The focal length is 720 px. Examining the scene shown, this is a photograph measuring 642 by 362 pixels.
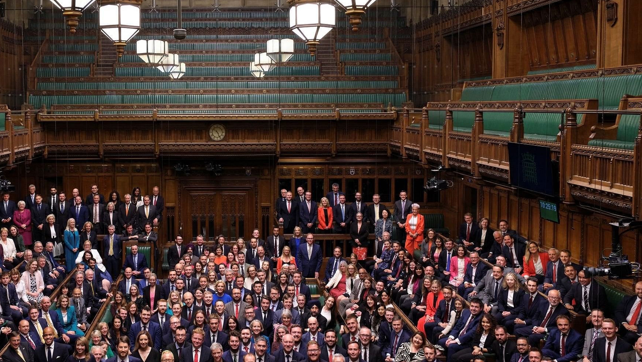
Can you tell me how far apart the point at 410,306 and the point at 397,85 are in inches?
408

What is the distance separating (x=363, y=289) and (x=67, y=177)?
9824 mm

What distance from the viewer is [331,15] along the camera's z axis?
11.3m

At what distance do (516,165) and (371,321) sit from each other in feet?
9.98

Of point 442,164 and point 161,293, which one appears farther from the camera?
point 442,164

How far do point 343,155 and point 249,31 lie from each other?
5.62 m

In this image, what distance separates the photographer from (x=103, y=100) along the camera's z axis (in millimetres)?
19179

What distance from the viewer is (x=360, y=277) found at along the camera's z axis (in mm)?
12153

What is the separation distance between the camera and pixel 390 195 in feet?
62.6

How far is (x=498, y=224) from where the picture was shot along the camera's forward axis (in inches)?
560

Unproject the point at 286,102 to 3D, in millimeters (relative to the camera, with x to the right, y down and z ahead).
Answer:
(-992, -2166, 19857)

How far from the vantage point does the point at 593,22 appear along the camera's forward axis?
14.8 meters

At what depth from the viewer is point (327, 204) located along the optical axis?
54.3 ft

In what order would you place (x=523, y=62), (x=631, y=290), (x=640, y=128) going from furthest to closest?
(x=523, y=62) > (x=631, y=290) > (x=640, y=128)

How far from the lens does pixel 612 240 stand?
11098mm

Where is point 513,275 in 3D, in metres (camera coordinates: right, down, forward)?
(2.64, 1.31, 10.46)

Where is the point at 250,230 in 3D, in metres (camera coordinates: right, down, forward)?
(-1.92, 1.31, 19.12)

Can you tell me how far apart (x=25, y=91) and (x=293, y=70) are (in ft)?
25.7

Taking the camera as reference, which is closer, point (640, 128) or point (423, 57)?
point (640, 128)

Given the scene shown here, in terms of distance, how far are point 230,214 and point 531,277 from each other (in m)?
10.1

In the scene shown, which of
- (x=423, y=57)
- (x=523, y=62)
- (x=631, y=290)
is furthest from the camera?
(x=423, y=57)

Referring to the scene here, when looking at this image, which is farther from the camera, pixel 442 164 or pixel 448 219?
pixel 448 219

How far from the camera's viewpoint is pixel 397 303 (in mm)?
12274
